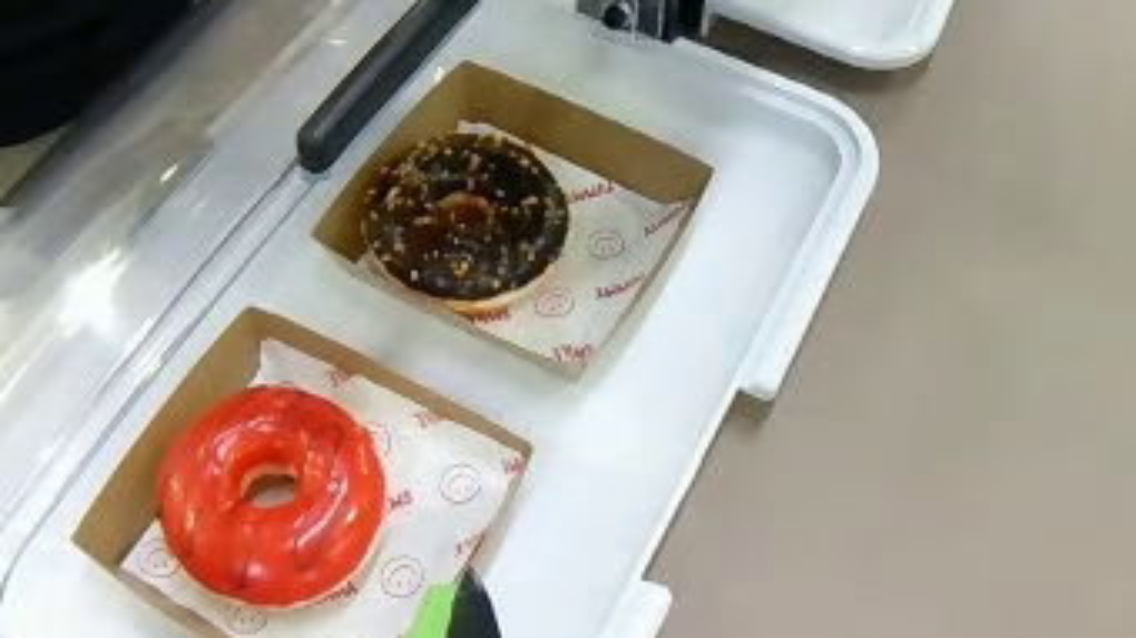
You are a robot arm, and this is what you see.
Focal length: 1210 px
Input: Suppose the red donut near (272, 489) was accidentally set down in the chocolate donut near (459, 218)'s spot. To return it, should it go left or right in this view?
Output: left
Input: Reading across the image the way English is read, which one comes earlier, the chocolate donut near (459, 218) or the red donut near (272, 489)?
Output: the red donut
